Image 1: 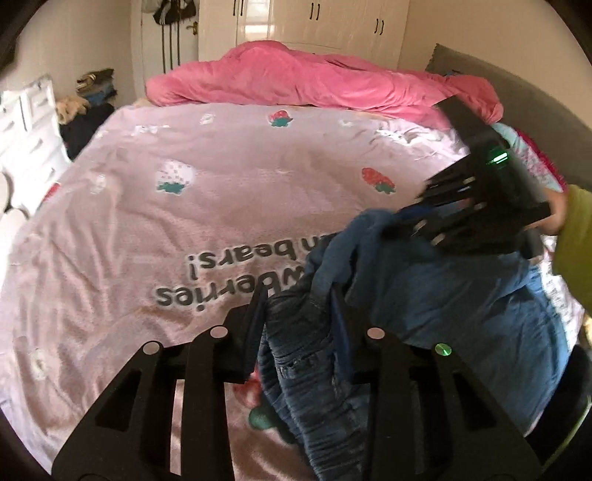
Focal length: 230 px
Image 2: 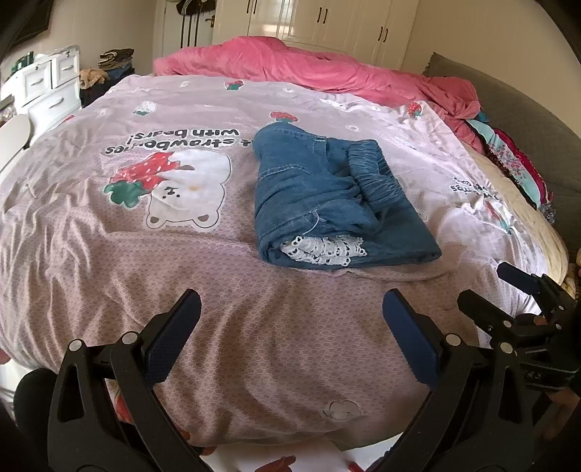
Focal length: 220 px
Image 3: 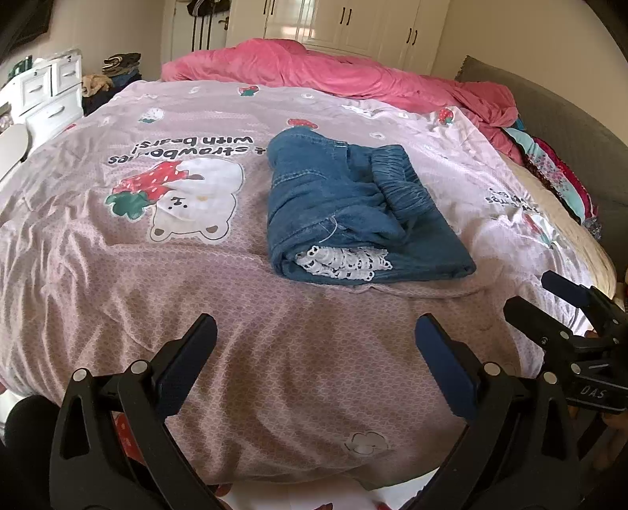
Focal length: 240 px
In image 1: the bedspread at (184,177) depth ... 27 centimeters
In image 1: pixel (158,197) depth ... 24 centimeters
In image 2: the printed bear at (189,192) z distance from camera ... 21 centimeters
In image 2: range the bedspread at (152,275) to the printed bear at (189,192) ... 10 centimeters
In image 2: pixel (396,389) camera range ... 12 centimeters
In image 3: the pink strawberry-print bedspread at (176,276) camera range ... 15 centimeters
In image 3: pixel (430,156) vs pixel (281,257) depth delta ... 27 centimeters
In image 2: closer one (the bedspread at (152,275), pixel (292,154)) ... the bedspread at (152,275)
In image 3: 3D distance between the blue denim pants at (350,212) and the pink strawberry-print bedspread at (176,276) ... 12 centimeters
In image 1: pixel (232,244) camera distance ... 22 centimeters
